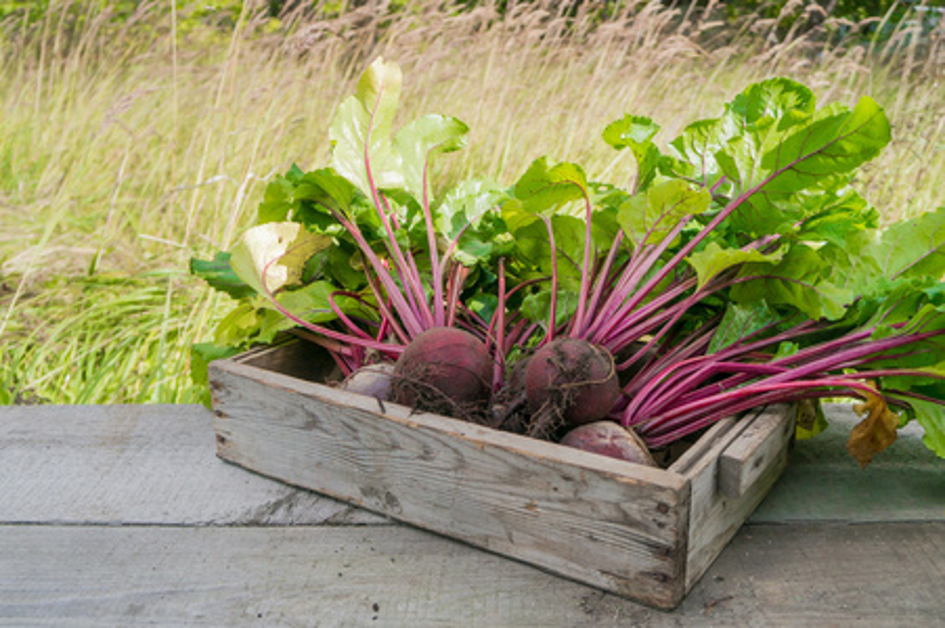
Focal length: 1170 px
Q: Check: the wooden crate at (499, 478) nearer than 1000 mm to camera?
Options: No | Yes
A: Yes
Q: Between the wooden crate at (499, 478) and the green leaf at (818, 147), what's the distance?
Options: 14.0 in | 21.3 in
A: 14.0 in
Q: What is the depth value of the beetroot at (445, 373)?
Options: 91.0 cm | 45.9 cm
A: 91.0 cm
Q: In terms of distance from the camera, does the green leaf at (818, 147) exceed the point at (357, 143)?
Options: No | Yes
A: No
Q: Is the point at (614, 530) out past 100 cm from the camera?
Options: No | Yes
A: No
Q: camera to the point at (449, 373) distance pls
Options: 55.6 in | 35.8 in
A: 35.8 in
